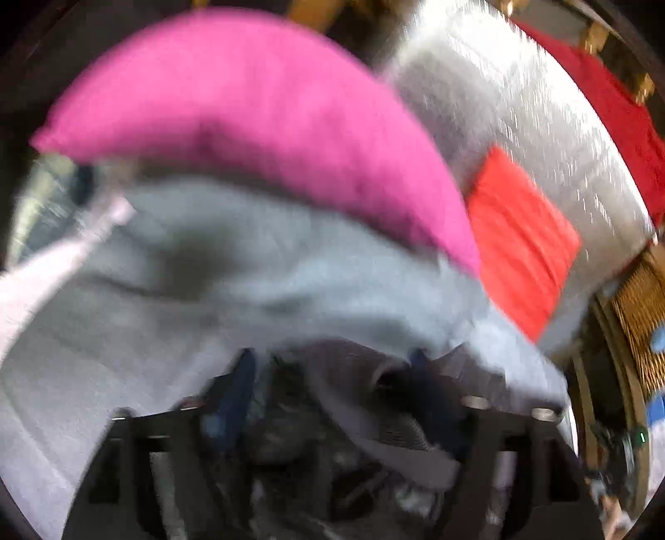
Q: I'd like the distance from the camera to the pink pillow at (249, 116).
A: Maybe 4.2 inches.
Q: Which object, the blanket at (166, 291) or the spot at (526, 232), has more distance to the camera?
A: The spot at (526, 232) lies farther out.
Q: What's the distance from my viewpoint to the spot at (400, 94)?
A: 18.2 inches or so.
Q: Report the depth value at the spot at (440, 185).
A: About 7.1 inches from the camera.
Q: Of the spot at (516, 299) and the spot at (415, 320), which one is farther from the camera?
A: Farther: the spot at (516, 299)
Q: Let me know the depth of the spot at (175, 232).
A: The camera is 8.1 inches from the spot at (175, 232).
